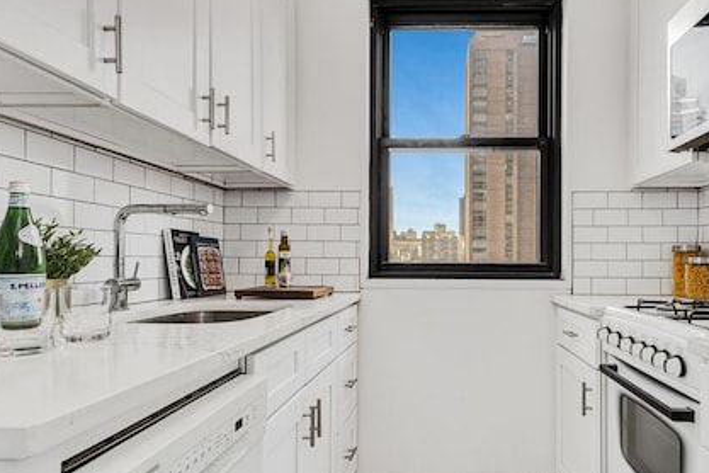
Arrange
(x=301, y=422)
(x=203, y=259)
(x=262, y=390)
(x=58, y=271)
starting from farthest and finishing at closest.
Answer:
1. (x=203, y=259)
2. (x=301, y=422)
3. (x=58, y=271)
4. (x=262, y=390)

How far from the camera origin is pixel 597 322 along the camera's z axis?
6.36 feet

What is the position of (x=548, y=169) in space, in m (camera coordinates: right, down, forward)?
(0.97, -0.33, 2.79)

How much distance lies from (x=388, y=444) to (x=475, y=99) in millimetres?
1776

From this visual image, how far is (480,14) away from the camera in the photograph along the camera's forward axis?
2.89 meters

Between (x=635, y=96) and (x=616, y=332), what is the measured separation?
1284 mm

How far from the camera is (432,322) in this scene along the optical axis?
2.71 meters

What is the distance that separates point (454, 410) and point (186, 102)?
1.81 m

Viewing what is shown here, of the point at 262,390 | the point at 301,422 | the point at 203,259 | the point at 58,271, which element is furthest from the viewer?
the point at 203,259

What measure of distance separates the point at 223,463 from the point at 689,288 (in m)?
2.09

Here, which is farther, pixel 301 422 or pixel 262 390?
pixel 301 422

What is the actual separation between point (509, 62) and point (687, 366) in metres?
2.09

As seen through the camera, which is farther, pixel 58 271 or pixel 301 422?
pixel 301 422

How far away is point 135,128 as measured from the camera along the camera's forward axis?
1647 millimetres

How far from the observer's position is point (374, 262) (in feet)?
9.38

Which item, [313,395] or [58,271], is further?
[313,395]

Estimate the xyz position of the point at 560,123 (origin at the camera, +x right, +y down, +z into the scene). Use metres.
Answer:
(1.01, -0.55, 2.74)

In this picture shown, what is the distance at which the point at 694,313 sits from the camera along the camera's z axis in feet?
4.74

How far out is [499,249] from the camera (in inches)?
114

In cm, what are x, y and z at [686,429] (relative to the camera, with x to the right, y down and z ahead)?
(76, 45, 123)

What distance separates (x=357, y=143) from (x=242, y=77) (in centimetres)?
81

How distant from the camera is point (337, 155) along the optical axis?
2848 mm

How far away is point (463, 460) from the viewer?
2640 millimetres
